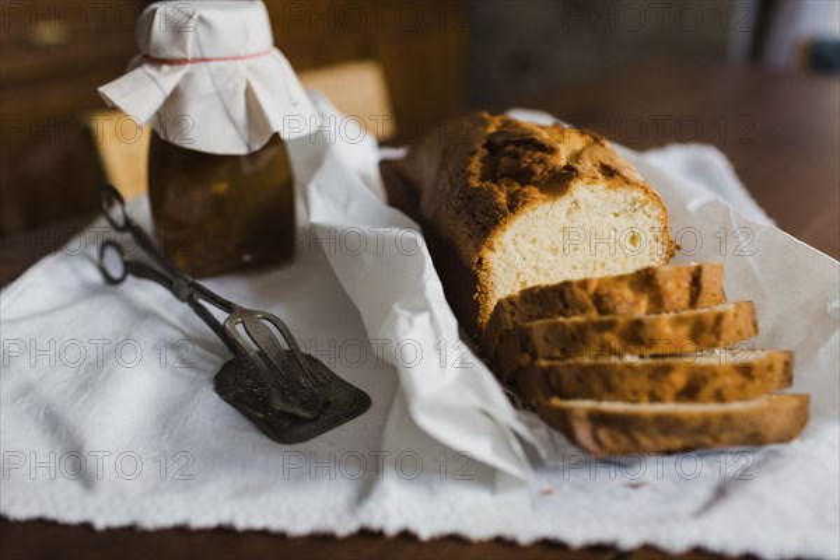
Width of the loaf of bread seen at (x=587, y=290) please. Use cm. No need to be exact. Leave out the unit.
11

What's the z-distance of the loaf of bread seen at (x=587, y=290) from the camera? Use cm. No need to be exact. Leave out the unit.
53

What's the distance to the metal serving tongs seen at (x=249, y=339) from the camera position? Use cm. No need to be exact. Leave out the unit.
59

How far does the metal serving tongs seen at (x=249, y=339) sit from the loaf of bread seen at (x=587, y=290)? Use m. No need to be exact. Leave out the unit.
0.17

